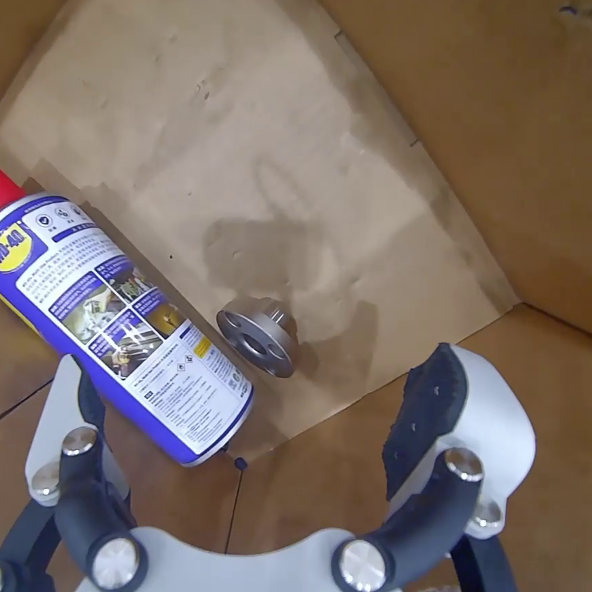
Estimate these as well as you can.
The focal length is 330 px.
If the can at (102, 314) got shoved toward the flange at (258, 339), would it move to the right from the camera's view?
A) yes
B) no
A
If this photo were flipped left-to-right, would the flange at (258, 339) be to the right or left of the can at (102, 314)?
A) left
B) right
A
